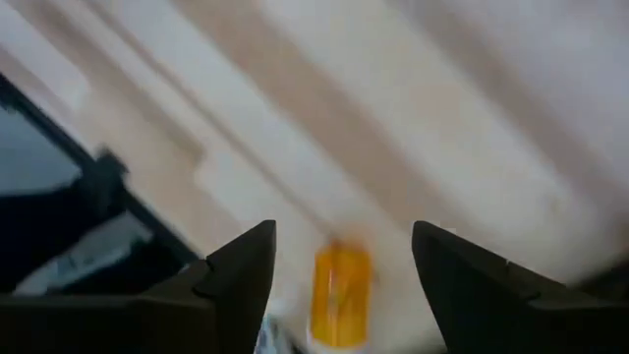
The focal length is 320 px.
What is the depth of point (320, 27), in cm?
18.6
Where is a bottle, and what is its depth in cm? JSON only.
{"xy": [341, 296], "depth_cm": 21.6}
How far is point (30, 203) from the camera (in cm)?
28.8
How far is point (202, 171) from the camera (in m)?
0.239
